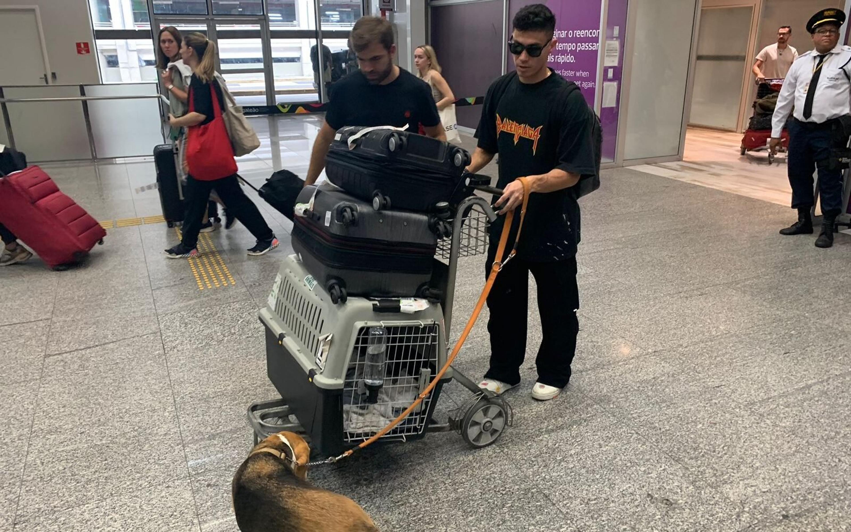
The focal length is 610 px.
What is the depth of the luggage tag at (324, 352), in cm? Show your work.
Edges: (328, 333), (320, 371)
Real size ≈ 12.4 cm
Apparent size = √((328 - 320)² + (371 - 333)²) = 39 px
Distance from the camera = focal length · real size / apparent size = 610 · 12.4 / 39 = 193.9 cm
